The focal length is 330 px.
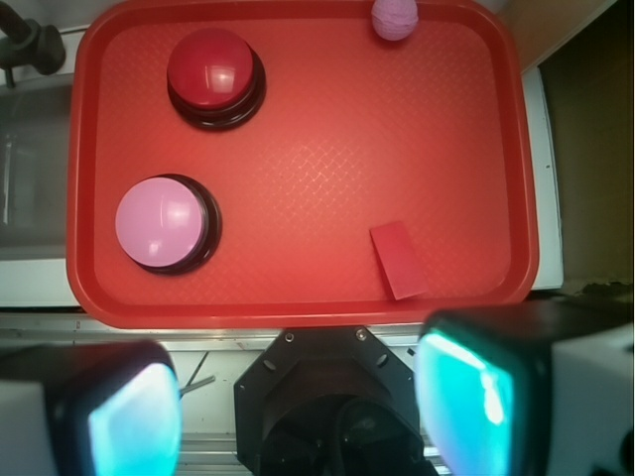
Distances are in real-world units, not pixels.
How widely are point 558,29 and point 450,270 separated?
21.5 centimetres

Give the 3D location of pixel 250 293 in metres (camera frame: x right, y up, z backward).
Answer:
(-0.044, -0.043, -0.281)

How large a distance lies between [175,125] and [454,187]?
259 mm

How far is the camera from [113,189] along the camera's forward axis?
282 millimetres

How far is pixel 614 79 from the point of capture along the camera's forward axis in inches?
8.80

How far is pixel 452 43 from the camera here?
30.3 cm

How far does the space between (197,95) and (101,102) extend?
0.328 feet

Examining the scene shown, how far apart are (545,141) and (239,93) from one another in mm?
294

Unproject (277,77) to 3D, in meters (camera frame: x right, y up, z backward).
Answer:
(-0.022, 0.150, -0.294)

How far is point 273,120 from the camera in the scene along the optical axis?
29.1 cm

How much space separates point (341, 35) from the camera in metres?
0.298

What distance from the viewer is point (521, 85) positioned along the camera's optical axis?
0.945ft

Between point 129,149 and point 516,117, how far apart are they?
352 millimetres

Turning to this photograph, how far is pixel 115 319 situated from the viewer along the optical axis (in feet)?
0.868

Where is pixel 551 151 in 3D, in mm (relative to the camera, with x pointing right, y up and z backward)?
(245, 90, -304)

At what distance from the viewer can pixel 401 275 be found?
269 mm

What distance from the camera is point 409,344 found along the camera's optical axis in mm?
286

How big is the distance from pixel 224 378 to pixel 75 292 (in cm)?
14.4
